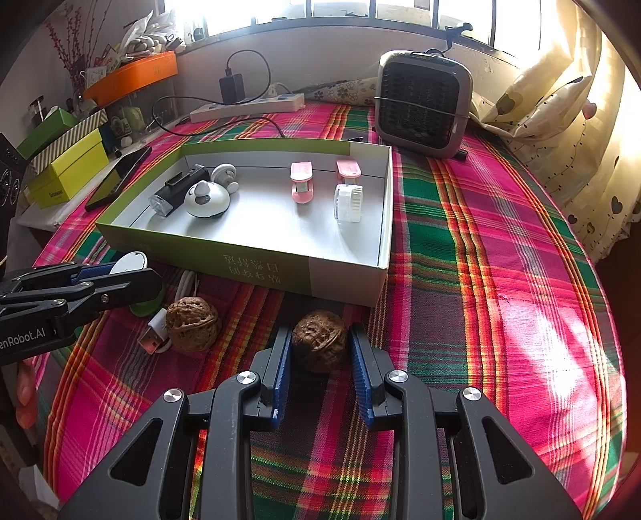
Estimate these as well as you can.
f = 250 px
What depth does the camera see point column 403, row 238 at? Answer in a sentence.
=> As far as I can tell, point column 403, row 238 is 17.3 cm from the camera.
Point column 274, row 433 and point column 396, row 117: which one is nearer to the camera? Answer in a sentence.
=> Out of point column 274, row 433 and point column 396, row 117, closest to the camera is point column 274, row 433.
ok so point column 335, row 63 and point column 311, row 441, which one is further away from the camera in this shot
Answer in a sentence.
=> Given point column 335, row 63 and point column 311, row 441, the farther one from the lens is point column 335, row 63.
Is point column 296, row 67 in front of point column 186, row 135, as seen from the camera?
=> No
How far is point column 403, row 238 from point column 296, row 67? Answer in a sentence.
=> Point column 296, row 67 lies at a distance from point column 403, row 238 of about 52.4 cm.
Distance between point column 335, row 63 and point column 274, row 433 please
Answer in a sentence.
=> Point column 335, row 63 and point column 274, row 433 are 62.4 cm apart.
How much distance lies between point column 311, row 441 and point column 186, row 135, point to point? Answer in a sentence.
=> Measured in 3D, the distance from point column 311, row 441 to point column 186, row 135 is 46.3 cm.
